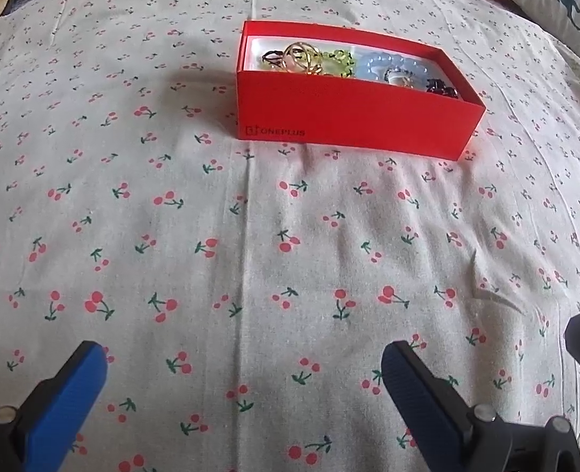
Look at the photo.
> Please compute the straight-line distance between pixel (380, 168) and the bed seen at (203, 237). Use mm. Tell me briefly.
Measured point to point, pixel (380, 168) and the bed seen at (203, 237) are 128 millimetres apart.
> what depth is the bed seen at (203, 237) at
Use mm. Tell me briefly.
From the lens, the bed seen at (203, 237) is about 177 millimetres away.
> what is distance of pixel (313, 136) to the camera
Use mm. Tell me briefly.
The depth of pixel (313, 136) is 224 millimetres.
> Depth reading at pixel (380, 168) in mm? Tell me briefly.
Measured from the camera, pixel (380, 168) is 220 millimetres away.
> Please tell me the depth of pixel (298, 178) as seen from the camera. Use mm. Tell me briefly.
Along the camera's viewing axis, pixel (298, 178) is 210 millimetres out.
